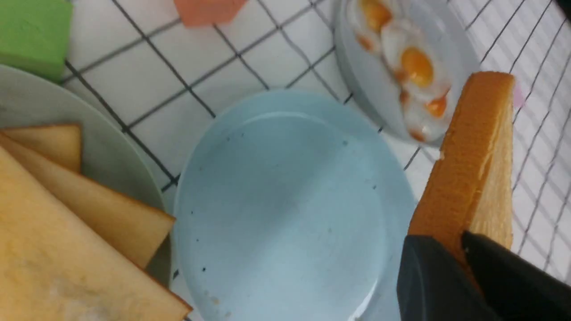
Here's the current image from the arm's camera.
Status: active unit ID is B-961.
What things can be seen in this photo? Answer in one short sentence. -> There are slices of bread, fried eggs, some plates or bowls, a green block, a pinkish block, a tiled surface and part of a dark gripper.
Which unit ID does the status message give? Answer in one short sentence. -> The active unit ID is B-961.
Find the distance between the bare plate at (285, 201) and pixel (384, 231). Measure in metres. Use a full sentence. -> The straight-line distance between the bare plate at (285, 201) and pixel (384, 231) is 0.092 meters.
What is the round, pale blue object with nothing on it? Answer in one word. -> Plate
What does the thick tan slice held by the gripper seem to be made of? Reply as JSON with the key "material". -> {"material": "bread"}
For the bare plate at (285, 201) and pixel (37, 162), whose distance to the camera is larger? Use a full sentence. -> In terms of distance to the camera, between the bare plate at (285, 201) and pixel (37, 162) the larger belongs to the bare plate at (285, 201).
